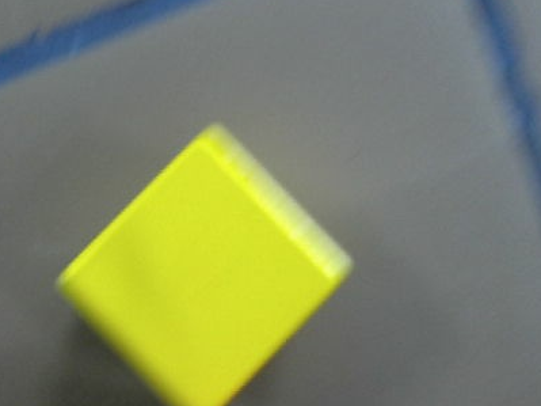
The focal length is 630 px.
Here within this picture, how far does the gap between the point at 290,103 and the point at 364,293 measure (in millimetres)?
73

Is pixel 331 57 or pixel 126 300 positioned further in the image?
pixel 331 57

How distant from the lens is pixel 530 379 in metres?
0.237

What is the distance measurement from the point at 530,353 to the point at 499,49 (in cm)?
11.2

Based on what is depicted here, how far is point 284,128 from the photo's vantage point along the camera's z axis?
22.9cm

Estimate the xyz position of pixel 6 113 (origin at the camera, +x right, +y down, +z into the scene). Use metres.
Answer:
(-0.092, -0.031, 0.215)

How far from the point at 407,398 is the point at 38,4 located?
0.628 ft

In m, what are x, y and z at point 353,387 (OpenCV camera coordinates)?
(0.030, 0.066, 0.226)

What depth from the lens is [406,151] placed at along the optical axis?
0.235m

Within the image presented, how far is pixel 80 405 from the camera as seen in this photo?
0.211 meters

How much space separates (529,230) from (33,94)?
7.31 inches

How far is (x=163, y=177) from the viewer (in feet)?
0.524

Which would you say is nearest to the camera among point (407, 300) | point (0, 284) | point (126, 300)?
point (126, 300)

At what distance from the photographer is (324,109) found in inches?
9.08

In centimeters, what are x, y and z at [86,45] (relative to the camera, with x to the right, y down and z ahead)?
(-6.5, -5.5, 22.1)

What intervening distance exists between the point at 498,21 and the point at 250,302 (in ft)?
0.489

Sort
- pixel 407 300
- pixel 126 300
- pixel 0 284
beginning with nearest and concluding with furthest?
1. pixel 126 300
2. pixel 0 284
3. pixel 407 300

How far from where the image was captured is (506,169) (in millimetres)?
242

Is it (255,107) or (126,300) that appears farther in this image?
(255,107)

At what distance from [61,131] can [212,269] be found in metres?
0.092

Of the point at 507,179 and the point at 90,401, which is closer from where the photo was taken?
the point at 90,401

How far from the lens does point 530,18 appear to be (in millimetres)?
242

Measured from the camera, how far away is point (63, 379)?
0.210 meters
